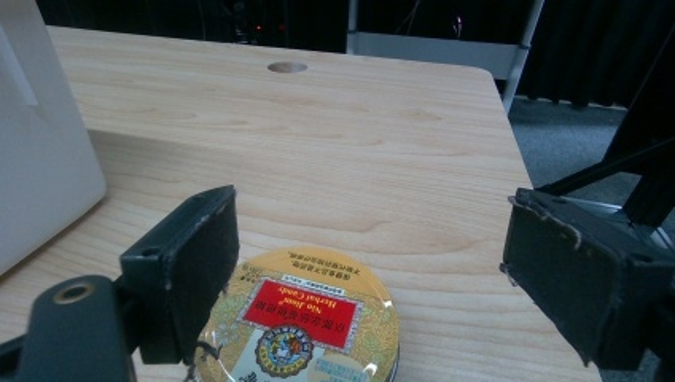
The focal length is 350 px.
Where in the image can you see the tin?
[308,327]

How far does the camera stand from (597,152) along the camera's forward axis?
1.607m

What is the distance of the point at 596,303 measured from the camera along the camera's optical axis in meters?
0.065

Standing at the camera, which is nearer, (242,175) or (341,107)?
(242,175)

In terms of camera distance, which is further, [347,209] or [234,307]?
[347,209]

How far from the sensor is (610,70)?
6.310ft

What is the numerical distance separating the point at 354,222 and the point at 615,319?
0.143 meters

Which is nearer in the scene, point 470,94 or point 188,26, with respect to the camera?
point 470,94

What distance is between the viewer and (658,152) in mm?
878

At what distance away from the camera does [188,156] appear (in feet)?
0.816

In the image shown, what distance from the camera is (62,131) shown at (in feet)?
0.542

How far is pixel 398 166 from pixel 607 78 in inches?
91.97

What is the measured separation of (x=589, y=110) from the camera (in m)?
2.019

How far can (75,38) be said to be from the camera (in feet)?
1.667

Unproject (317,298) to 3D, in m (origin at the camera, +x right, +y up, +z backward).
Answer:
(-0.007, -0.039, -0.126)

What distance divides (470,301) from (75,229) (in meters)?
0.205

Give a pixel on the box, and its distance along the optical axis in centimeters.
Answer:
(39, 150), 15.6 centimeters

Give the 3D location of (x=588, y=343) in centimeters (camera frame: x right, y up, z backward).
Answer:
(4.9, -3.0, -6.7)

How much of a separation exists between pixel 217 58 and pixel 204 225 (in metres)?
0.434
